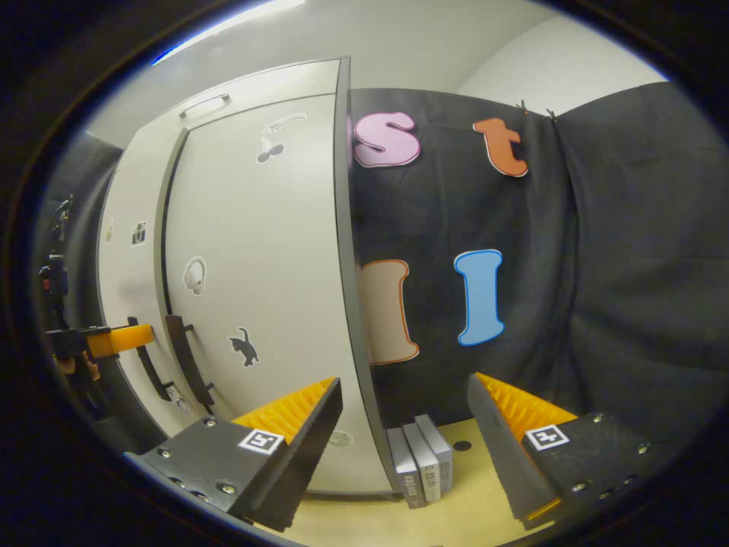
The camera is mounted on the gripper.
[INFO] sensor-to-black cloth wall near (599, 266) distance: 0.468 metres
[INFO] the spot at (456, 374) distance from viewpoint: 0.628 metres
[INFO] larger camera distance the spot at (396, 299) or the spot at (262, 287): the spot at (396, 299)
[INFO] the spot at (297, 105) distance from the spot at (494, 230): 0.569 metres
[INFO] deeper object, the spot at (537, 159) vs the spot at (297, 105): the spot at (537, 159)
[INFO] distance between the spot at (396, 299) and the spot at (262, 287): 0.396 metres
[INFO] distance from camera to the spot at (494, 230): 0.578 metres
